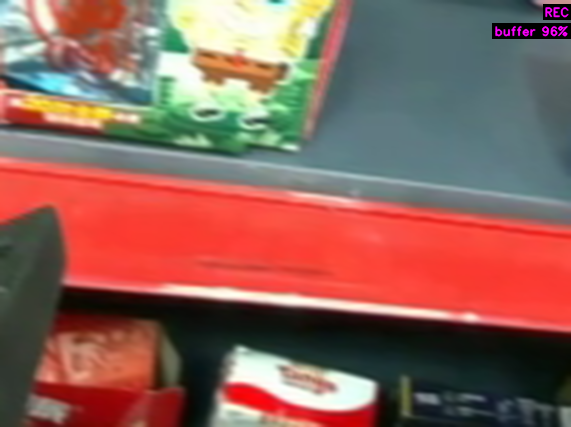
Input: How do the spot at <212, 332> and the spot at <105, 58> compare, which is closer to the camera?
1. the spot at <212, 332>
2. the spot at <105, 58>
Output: 2.
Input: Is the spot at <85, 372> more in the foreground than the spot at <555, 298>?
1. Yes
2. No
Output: 2.
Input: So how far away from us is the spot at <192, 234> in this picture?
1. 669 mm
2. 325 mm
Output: 2.
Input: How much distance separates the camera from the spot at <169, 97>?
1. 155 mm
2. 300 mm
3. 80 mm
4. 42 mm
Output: 2.
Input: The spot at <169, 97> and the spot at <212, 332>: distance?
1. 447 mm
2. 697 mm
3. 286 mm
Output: 1.
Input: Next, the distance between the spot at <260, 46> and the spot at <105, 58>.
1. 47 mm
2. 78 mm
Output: 1.
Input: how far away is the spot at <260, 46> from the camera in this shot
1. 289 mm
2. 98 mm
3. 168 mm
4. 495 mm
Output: 1.
